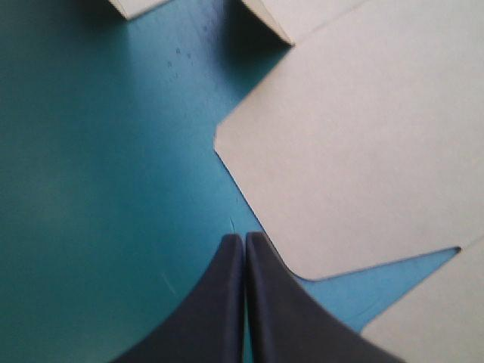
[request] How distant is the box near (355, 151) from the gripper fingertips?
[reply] About 17.1 cm from the box near (355, 151).
